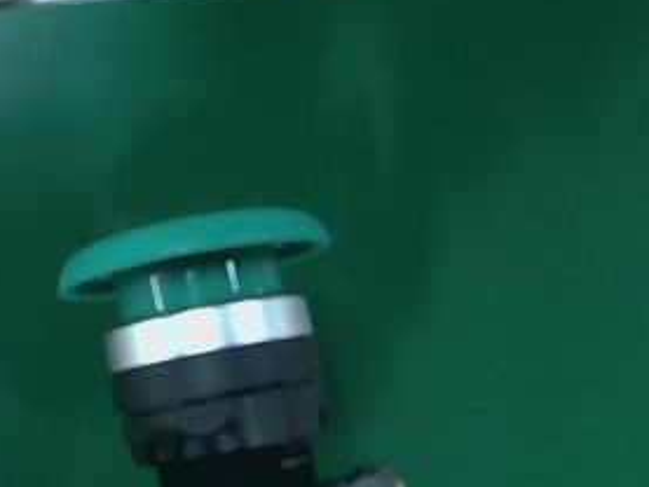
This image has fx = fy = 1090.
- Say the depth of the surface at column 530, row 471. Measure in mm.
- 216 mm
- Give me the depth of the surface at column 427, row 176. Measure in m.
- 0.195 m
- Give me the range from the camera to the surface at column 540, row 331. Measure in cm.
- 20.8 cm
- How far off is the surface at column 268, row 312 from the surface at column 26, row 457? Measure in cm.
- 7.6 cm
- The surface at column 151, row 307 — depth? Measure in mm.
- 143 mm
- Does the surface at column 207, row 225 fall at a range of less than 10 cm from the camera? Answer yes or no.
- no
